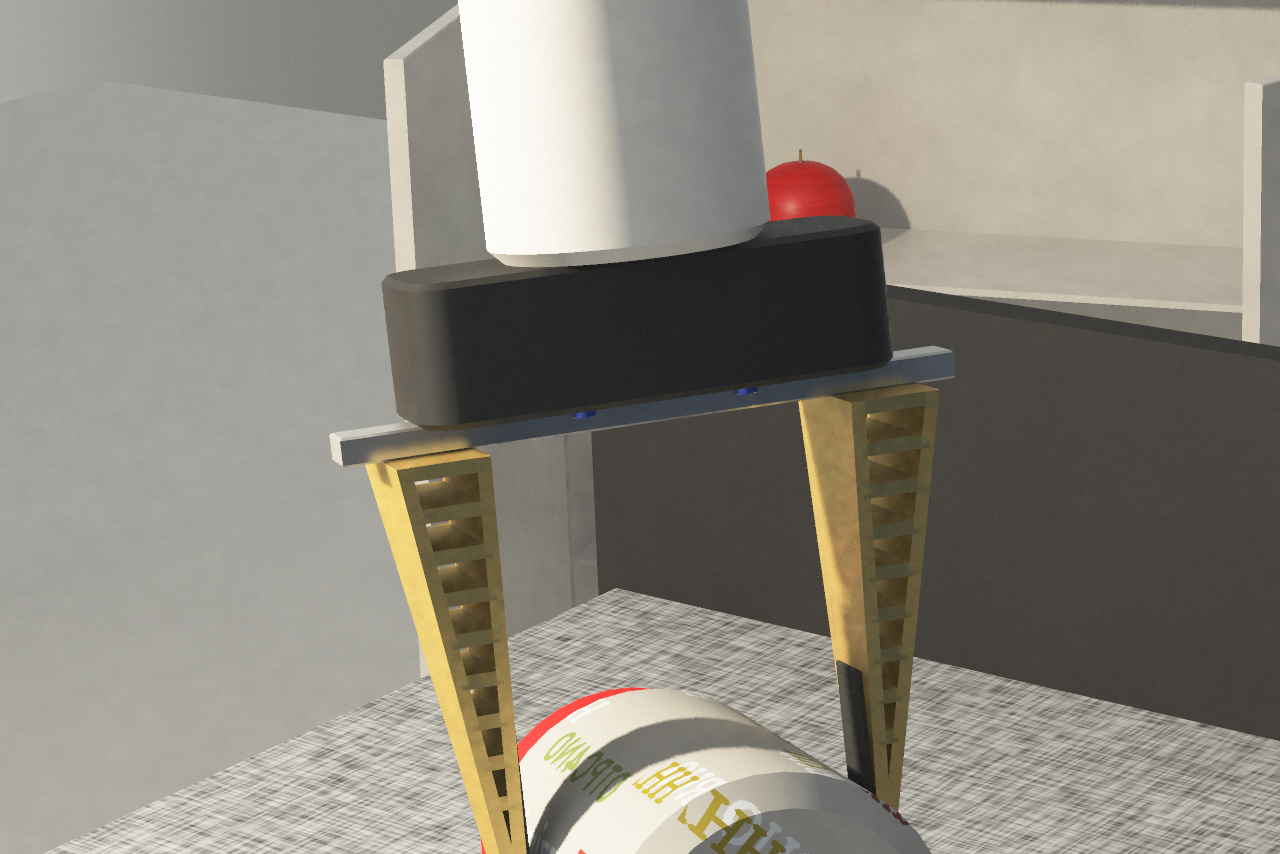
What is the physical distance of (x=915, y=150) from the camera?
295.4 centimetres

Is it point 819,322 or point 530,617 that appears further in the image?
point 530,617

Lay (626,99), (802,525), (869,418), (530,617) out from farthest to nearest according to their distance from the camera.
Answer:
(530,617) > (802,525) > (869,418) > (626,99)

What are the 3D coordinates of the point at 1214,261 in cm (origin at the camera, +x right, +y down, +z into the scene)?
(44.2, -12.7, 284.3)

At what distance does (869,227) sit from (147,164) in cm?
598.5

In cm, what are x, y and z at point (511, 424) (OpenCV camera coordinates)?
(-2.6, -0.1, 74.5)

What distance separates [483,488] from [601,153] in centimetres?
7.1

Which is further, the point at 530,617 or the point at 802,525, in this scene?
the point at 530,617

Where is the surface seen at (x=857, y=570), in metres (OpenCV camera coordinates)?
(0.045, 0.030, 0.763)

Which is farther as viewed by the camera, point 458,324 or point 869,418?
point 869,418

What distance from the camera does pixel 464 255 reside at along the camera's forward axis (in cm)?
263.9

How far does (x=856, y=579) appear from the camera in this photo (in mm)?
764

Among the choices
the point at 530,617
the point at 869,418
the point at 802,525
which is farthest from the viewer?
the point at 530,617

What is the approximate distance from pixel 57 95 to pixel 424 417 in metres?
6.648

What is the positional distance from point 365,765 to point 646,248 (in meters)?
1.001

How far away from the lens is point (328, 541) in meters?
4.601

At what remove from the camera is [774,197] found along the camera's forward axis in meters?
2.856

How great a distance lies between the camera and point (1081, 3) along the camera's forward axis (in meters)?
2.869

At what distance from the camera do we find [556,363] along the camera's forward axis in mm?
732

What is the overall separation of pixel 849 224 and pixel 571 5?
78 mm

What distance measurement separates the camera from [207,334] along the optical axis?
5.541m

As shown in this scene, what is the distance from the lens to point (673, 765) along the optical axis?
73.9 cm

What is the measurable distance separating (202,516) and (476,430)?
4008 millimetres
